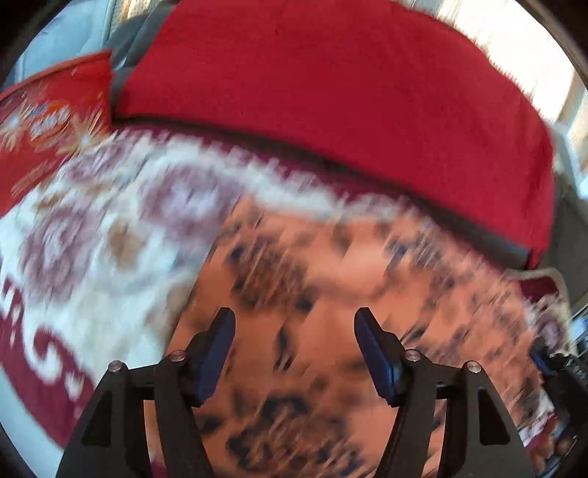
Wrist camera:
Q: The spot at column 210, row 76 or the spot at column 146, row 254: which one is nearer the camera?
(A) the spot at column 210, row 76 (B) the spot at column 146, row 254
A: (B) the spot at column 146, row 254
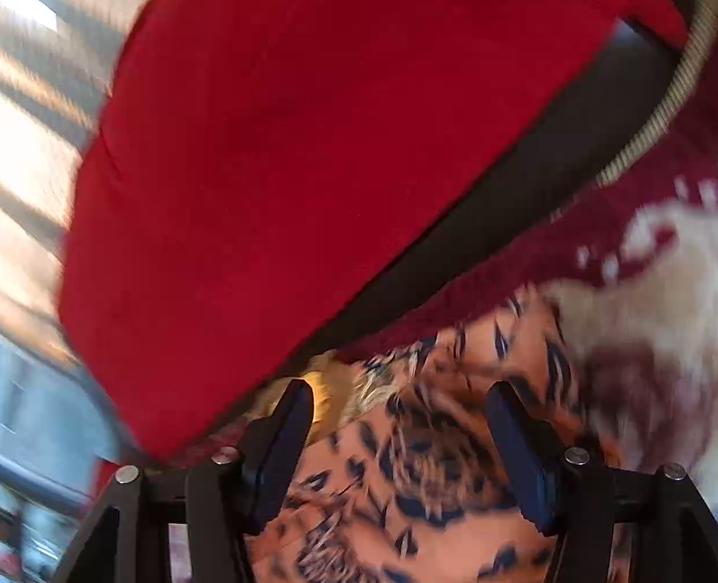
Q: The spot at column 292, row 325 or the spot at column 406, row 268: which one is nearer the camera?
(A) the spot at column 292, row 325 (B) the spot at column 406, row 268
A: (B) the spot at column 406, row 268
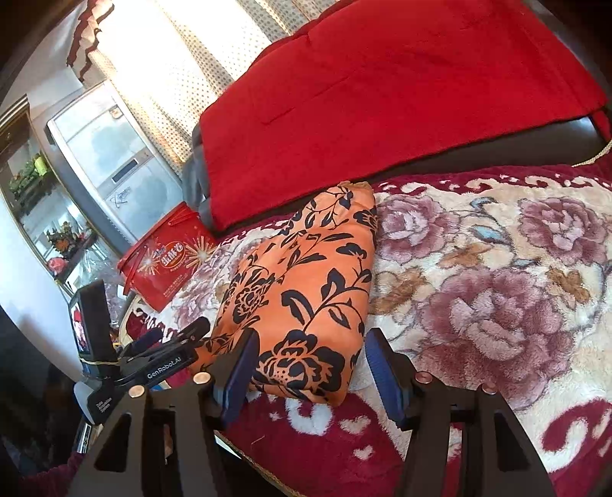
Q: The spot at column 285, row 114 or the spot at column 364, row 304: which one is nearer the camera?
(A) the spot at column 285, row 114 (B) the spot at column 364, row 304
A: (B) the spot at column 364, row 304
